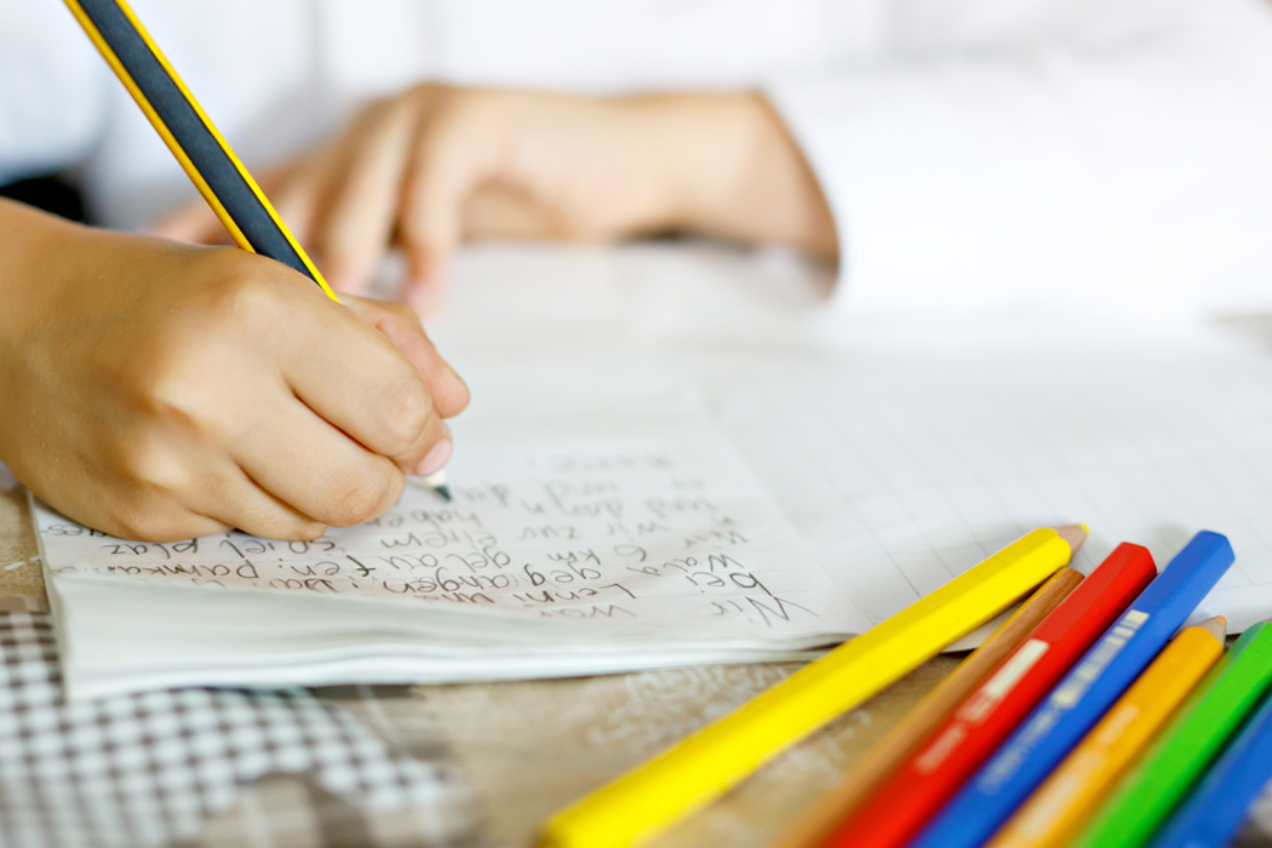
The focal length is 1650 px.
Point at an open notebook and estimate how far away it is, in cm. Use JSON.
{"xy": [471, 566], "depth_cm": 34.3}
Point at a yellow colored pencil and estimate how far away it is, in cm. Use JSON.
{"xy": [793, 710], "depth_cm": 28.5}
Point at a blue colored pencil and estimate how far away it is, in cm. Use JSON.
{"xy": [1047, 738], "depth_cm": 27.3}
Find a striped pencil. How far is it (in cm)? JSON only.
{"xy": [142, 67], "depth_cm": 33.0}
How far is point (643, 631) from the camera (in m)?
0.317
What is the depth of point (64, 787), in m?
0.278
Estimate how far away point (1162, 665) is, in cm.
30.0
